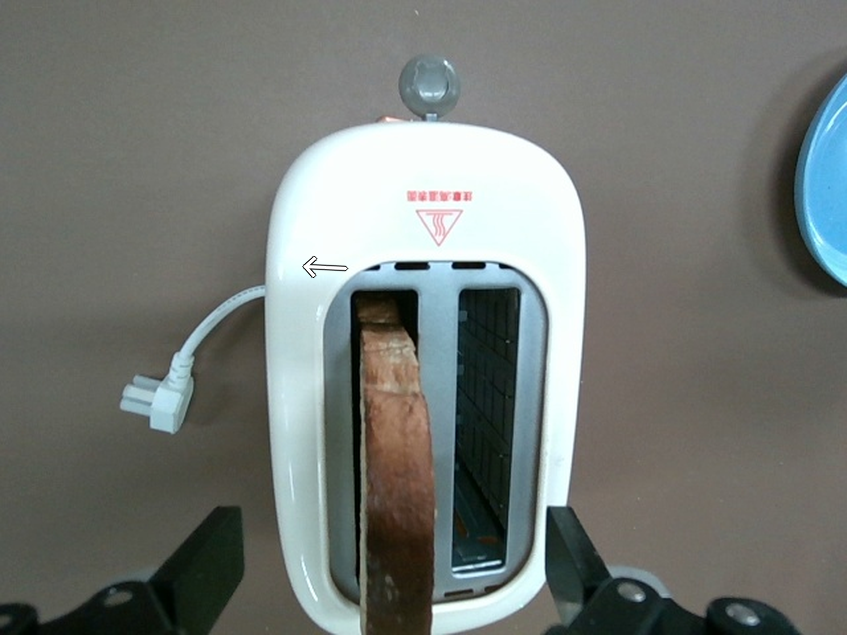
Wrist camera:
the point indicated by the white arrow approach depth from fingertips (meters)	0.023
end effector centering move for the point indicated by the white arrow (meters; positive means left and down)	(0.033, -0.080)
